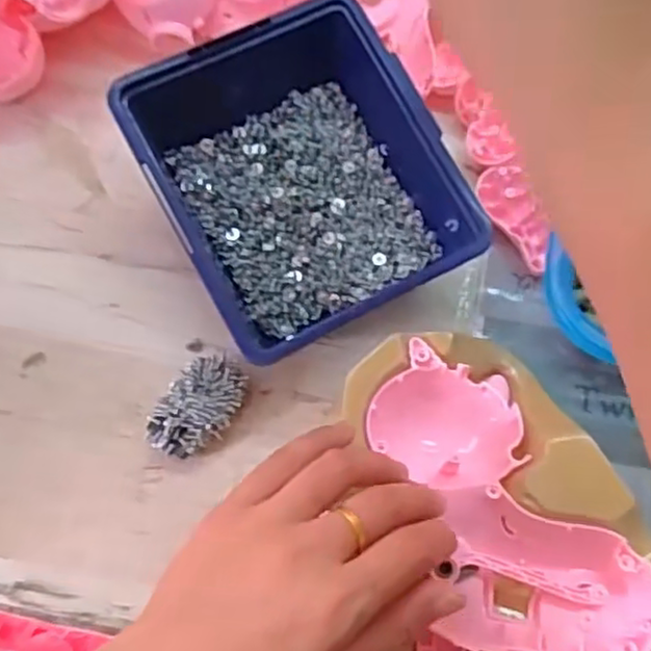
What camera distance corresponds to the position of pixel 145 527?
36.2 centimetres

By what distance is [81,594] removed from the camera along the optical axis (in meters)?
0.352

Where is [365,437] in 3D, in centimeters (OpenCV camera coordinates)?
(1.9, 5.2, 32.8)

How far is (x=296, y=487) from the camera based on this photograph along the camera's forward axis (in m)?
0.270

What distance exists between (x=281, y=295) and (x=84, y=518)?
0.503 feet

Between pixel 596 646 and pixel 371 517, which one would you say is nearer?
pixel 371 517

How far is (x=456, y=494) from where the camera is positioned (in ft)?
1.070

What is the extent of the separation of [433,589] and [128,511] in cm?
17.3

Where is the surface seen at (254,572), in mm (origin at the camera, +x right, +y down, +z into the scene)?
(-25, 88, 250)

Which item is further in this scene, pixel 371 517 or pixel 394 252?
pixel 394 252

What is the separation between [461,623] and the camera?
30.2 centimetres

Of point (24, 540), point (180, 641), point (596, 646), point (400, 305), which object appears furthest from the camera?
point (400, 305)

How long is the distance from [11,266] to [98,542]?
0.543 ft

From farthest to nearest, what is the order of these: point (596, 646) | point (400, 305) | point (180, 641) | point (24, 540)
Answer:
point (400, 305) → point (24, 540) → point (596, 646) → point (180, 641)

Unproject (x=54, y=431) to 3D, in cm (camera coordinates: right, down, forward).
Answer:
(-14.3, 5.6, 38.0)

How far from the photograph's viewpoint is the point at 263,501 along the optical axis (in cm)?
26.8

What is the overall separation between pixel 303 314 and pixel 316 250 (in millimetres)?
39

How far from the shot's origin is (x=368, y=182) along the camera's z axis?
40.8 cm

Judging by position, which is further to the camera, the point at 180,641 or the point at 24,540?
the point at 24,540

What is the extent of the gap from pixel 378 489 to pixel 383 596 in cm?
4.1

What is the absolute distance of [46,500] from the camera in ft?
1.201

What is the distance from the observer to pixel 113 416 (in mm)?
384

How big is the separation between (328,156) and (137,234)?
0.395 feet
